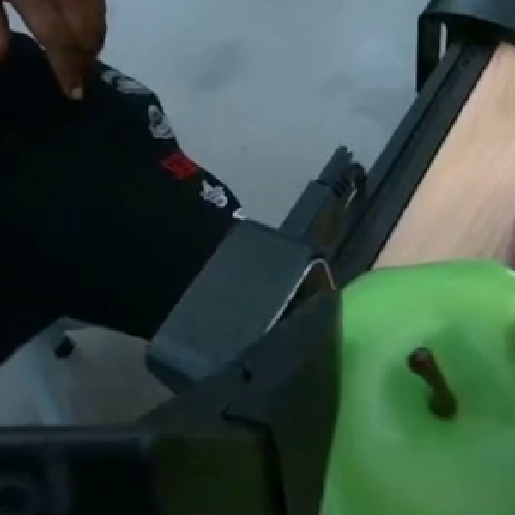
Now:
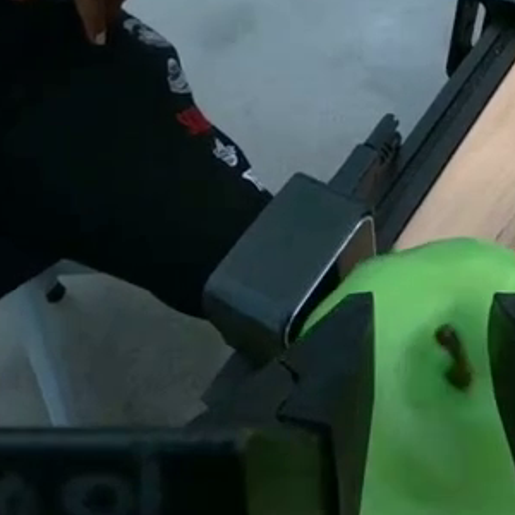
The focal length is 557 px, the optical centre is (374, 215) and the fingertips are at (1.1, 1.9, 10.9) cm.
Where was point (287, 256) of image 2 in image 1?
[232, 309]
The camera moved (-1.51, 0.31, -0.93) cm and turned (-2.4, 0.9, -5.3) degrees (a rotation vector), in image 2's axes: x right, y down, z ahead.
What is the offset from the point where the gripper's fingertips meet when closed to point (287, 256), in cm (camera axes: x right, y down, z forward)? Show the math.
In image 1: (232, 309)
Lens distortion: small
Without the rotation = (232, 309) rotated by (2.4, -0.9, 5.3) degrees = (216, 272)
Parallax in x = 216 - 287 = -71 px
Pixels from centre = 216 - 374 = -158 px
Depth = (focal length * move right - pixels from centre * move ahead) / parallax = (557 * (-1.51) - (-158) * (-0.93)) / (-71) = (-841.07 - 146.94) / (-71) = -988.01 / (-71) = 13.9 cm
Right of the camera = (x - centre x) * depth / focal length = (287 - 374) * 13.9 / 557 = -2.2 cm
Down from the camera = (y - centre y) * depth / focal length = (256 - 215) * 13.9 / 557 = 1.0 cm
Offset = (right, down, depth) - fingertips = (-2.2, 1.0, 13.9) - (1.1, 1.9, 10.9) = (-3.3, -0.9, 3.0) cm
Would closing now pinch that exact spot? no
